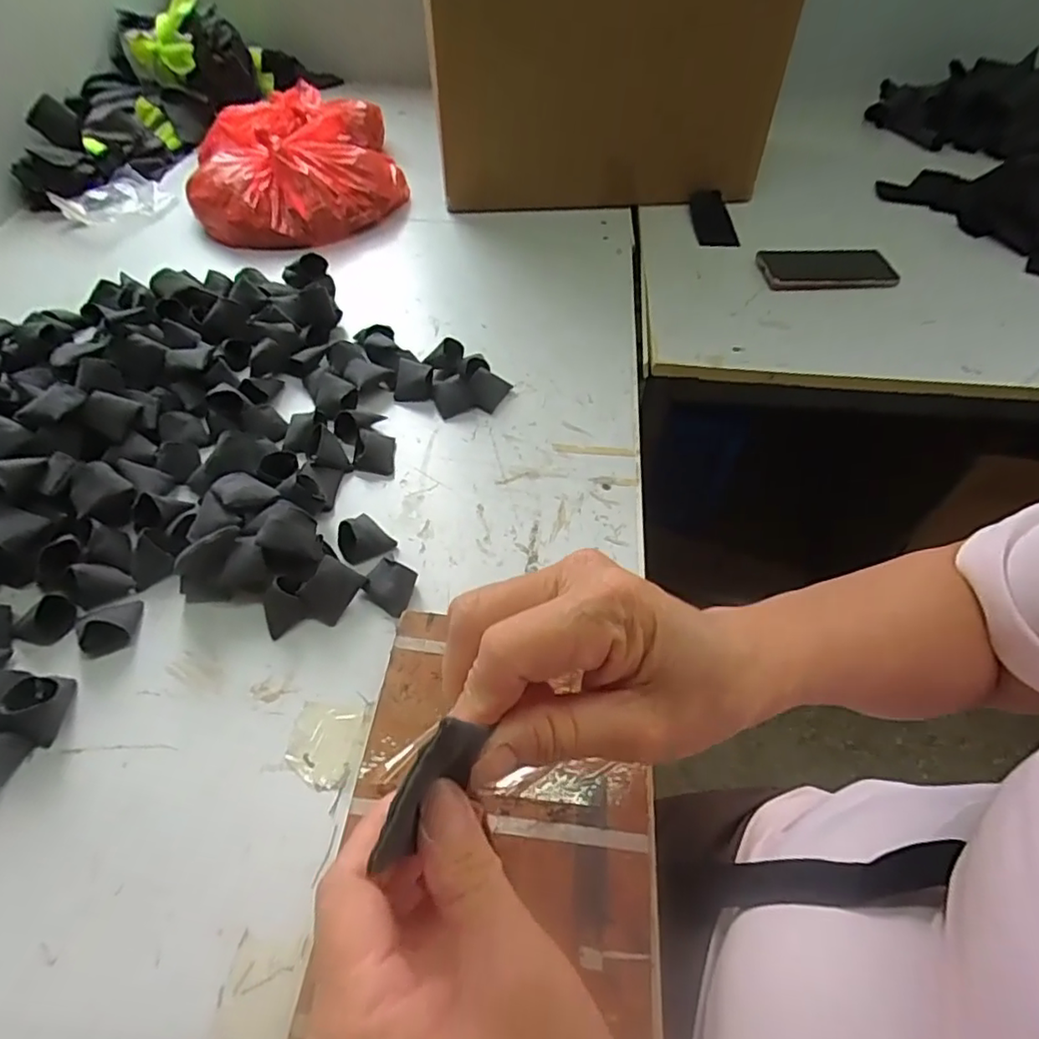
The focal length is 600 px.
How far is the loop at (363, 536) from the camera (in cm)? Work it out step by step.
Edge pixels: (344, 559), (395, 540)
Actual span parallel to the image plane ~ 4.4 cm
Span in pixels = sqrt((395 - 344)**2 + (559 - 540)**2) = 54 px
Distance = focal length * actual span / span in pixels = 600 * 4.4 / 54 = 48.9 cm
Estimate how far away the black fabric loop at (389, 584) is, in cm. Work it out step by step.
Edge pixels: (367, 575), (408, 606)
Actual span parallel to the image plane ~ 3.9 cm
Span in pixels = sqrt((408 - 367)**2 + (606 - 575)**2) = 51 px
Distance = focal length * actual span / span in pixels = 600 * 3.9 / 51 = 45.9 cm
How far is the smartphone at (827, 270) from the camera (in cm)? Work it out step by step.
Edge pixels: (759, 271), (894, 269)
Actual span parallel to the image plane ~ 16.9 cm
Span in pixels = sqrt((894 - 759)**2 + (271 - 269)**2) = 135 px
Distance = focal length * actual span / span in pixels = 600 * 16.9 / 135 = 75.1 cm
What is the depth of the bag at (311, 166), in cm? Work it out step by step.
Edge pixels: (186, 187), (409, 188)
Actual span parallel to the image plane ~ 31.7 cm
Span in pixels = sqrt((409 - 186)**2 + (188 - 187)**2) = 223 px
Distance = focal length * actual span / span in pixels = 600 * 31.7 / 223 = 85.3 cm
